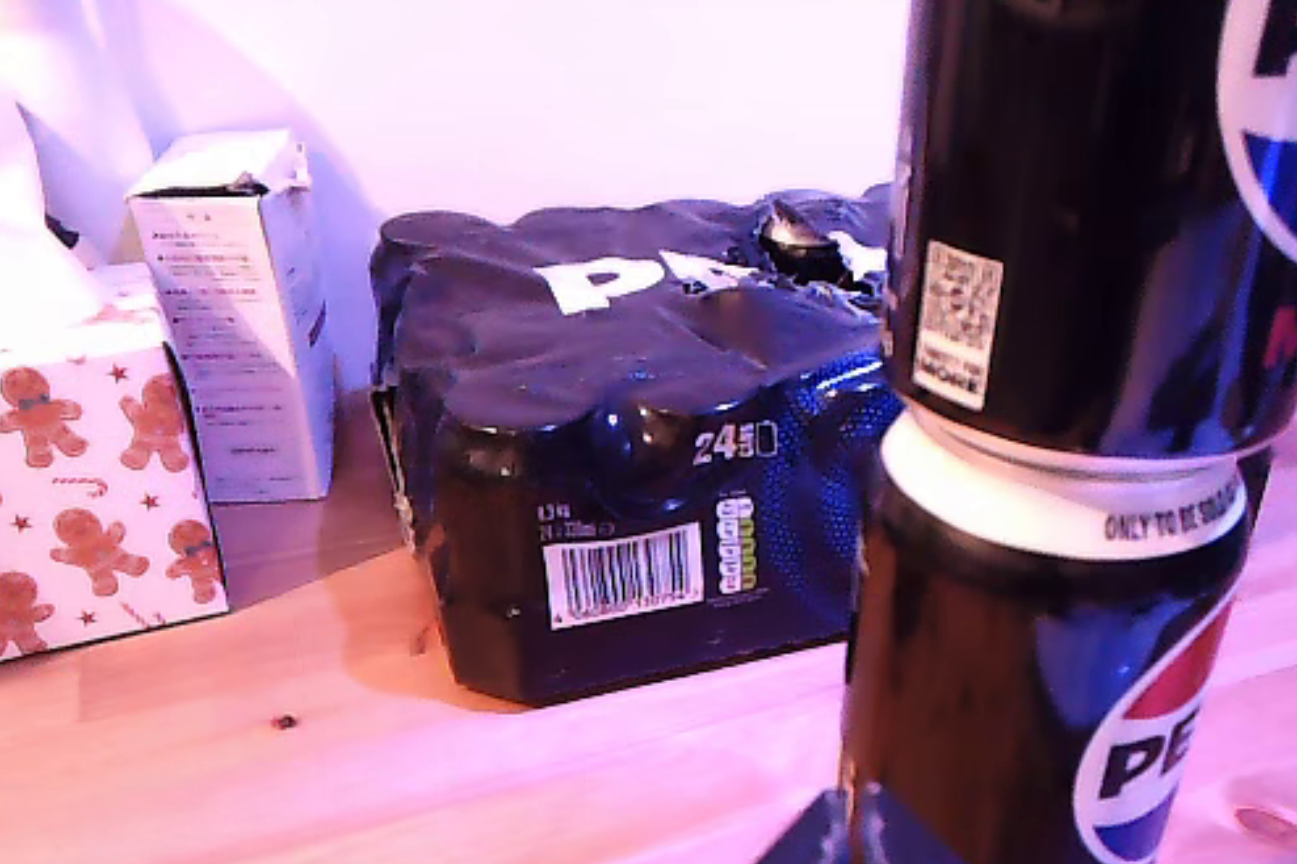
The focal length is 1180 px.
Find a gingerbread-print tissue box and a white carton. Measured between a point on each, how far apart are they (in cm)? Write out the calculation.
Gingerbread-print tissue box: pixel (61, 489), depth ≈ 44.7 cm
White carton: pixel (237, 316), depth ≈ 52.7 cm
Offset across the image ≈ 8.6 cm
Depth offset = 52.7 − 44.7 = 8.0 cm
Total distance = √(offset across the image² + depth offset²) = √(8.6² + 8.0²) = 11.7 cm
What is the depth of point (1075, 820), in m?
0.20
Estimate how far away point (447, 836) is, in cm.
40.9
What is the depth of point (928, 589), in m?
0.18
